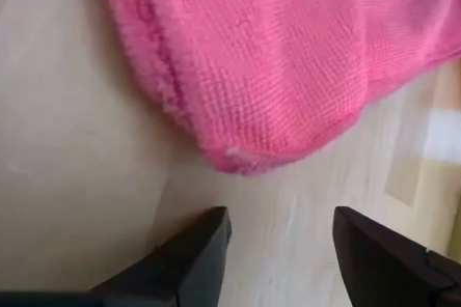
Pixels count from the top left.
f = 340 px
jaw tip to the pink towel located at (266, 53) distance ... 5.2 centimetres.
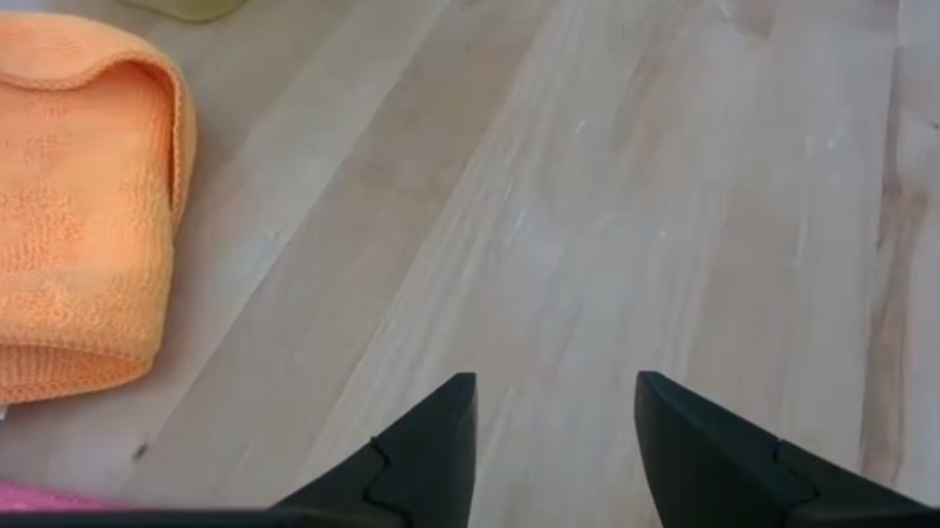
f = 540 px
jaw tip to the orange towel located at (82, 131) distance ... 19.4 centimetres.
